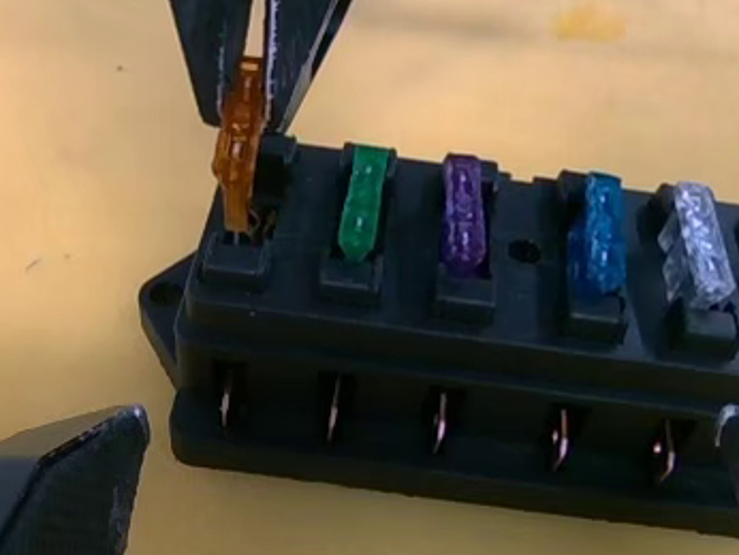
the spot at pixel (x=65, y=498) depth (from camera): 2.9 inches
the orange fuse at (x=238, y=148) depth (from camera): 4.5 inches
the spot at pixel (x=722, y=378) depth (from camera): 4.6 inches
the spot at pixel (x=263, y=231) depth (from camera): 4.8 inches
